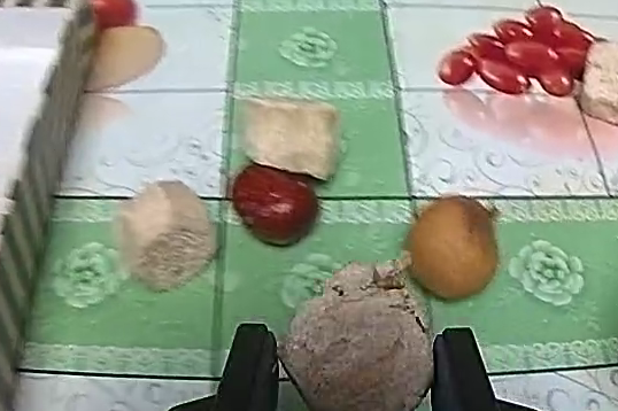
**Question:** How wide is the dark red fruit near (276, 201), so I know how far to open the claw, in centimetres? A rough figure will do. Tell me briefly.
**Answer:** About 3 cm across.

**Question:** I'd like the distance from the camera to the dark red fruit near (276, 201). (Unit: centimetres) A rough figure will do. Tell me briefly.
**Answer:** Around 20 cm.

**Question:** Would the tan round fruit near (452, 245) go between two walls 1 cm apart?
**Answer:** no

